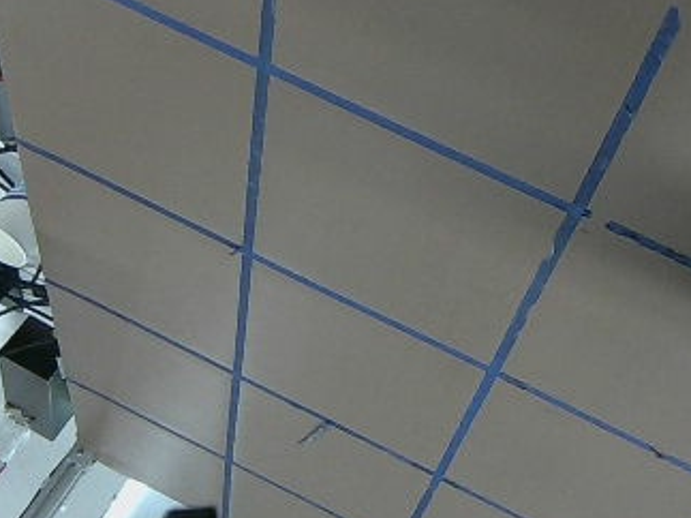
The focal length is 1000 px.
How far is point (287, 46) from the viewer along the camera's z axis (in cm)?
66.8

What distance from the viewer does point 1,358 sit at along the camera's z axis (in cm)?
142.4

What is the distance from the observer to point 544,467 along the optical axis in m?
0.942

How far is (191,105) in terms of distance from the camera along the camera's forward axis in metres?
0.770

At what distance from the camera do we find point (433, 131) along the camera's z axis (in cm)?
66.6

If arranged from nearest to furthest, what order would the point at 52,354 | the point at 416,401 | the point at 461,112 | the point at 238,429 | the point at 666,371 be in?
the point at 461,112 < the point at 666,371 < the point at 416,401 < the point at 238,429 < the point at 52,354

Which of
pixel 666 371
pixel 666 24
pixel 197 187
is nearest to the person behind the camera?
pixel 666 24

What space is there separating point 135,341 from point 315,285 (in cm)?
33.9

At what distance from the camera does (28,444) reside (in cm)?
170.8

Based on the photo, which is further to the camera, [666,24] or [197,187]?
[197,187]

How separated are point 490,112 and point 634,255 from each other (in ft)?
0.472

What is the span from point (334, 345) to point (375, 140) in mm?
301

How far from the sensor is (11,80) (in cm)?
85.8

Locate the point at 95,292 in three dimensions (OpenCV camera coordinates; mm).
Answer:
(-264, 33, 1096)

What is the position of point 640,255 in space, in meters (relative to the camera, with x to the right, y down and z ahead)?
(0.200, -0.001, 0.663)

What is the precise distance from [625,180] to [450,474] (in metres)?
0.508

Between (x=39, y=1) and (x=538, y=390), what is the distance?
1.661 ft

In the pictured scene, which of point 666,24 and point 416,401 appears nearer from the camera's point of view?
point 666,24

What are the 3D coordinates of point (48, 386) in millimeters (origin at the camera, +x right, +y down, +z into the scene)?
(-402, 170, 1423)

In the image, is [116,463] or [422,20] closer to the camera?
[422,20]

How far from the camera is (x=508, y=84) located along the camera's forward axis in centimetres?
60.3

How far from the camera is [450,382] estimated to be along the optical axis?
90.3 cm

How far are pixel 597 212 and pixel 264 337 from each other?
1.441 ft
